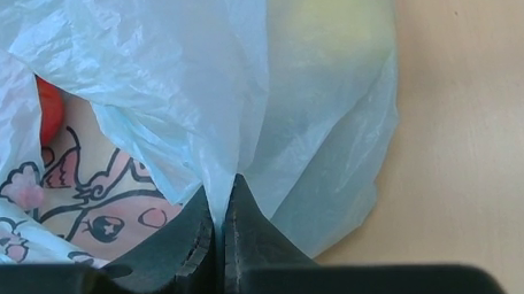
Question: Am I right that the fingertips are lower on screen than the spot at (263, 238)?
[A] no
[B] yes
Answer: [A] no

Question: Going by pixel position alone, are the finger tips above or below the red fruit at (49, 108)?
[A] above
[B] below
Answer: [B] below

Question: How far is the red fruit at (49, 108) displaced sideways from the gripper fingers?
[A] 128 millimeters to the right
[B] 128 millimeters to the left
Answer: [B] 128 millimeters to the left

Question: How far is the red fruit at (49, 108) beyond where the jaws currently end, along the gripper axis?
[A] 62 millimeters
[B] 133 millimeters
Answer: [B] 133 millimeters

